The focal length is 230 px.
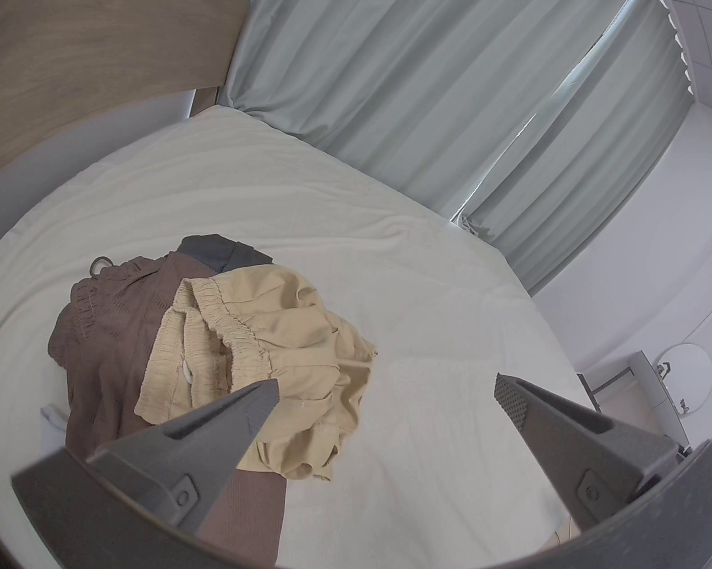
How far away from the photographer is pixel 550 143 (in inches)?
36.20

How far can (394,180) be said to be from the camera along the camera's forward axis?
1.185 metres

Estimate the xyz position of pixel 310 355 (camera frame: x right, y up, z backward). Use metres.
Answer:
(-0.040, -0.063, -0.205)

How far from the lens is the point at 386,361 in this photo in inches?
16.45

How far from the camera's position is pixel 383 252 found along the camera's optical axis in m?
0.664

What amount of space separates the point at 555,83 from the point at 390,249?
132.7 centimetres

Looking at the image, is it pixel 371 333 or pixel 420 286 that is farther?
pixel 420 286

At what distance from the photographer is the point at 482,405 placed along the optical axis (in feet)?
1.470

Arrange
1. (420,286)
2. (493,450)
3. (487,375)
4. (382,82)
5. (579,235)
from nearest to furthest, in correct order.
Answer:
(493,450), (487,375), (420,286), (382,82), (579,235)

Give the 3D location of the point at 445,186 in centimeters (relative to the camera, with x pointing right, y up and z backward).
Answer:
(50.9, 56.1, -120.8)

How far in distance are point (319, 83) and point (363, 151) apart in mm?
384

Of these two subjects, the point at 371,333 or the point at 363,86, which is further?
the point at 363,86

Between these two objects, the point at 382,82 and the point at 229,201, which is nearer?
the point at 229,201

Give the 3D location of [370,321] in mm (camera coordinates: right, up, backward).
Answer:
(28, -74, -464)

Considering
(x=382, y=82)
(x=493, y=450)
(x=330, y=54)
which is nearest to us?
(x=493, y=450)

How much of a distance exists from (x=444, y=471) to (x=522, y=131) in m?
1.512

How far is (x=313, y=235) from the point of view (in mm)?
547

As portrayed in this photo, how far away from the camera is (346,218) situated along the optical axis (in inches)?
27.06

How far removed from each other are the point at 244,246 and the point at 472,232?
147.1 centimetres

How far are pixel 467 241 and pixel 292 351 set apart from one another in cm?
129.5

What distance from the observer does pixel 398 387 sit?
0.392 m

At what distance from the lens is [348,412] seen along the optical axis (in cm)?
30.2

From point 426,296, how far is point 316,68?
1.026 meters
